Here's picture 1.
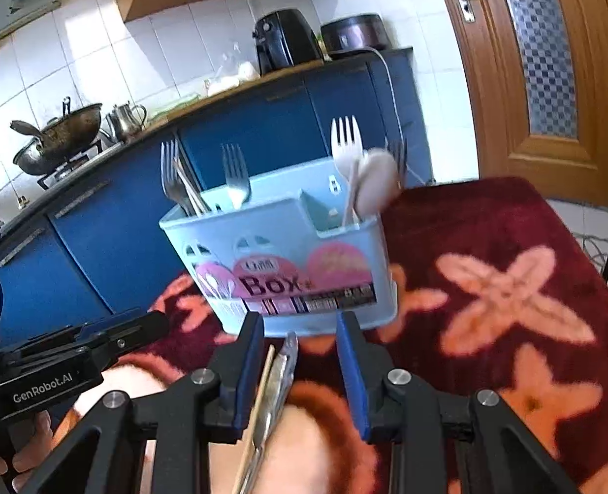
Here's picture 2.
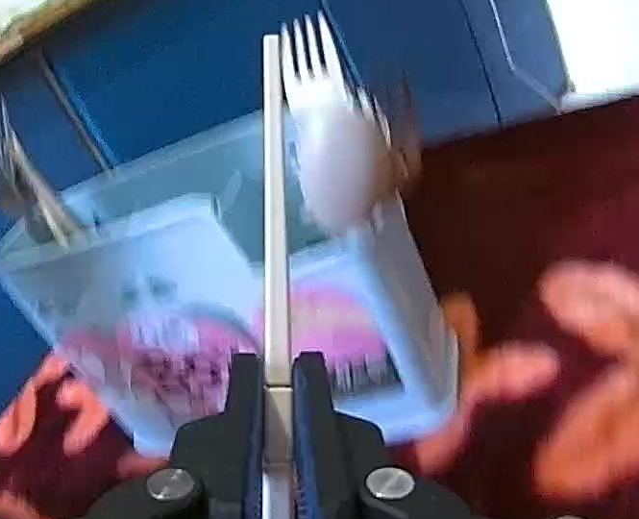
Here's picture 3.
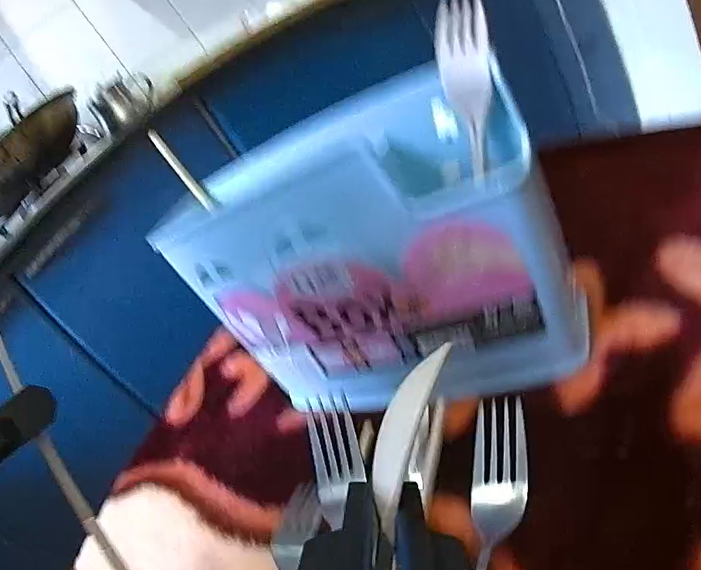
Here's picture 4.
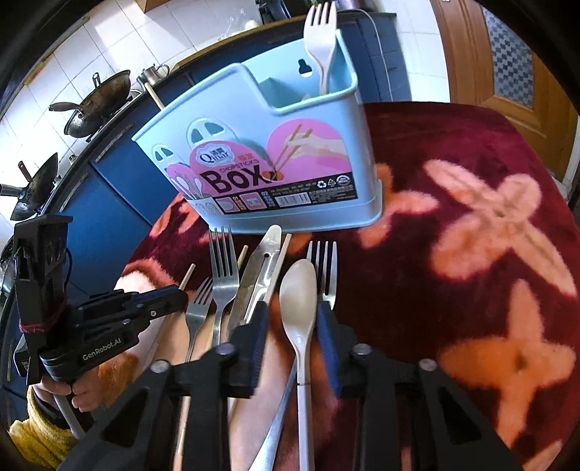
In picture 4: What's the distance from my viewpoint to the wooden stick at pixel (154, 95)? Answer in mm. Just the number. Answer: 162
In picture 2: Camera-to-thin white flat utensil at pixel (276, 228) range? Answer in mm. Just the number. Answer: 152
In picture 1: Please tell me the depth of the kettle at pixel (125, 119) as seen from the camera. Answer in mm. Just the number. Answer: 882
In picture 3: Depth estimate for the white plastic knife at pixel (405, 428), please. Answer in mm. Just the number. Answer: 123
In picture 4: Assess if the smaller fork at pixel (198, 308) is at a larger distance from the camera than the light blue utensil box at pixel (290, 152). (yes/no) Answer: yes
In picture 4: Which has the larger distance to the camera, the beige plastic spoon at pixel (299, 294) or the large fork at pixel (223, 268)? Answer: large fork
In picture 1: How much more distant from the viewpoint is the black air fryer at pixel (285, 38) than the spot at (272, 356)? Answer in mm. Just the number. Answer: 726
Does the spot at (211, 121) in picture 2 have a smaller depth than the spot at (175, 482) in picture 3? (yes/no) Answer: no
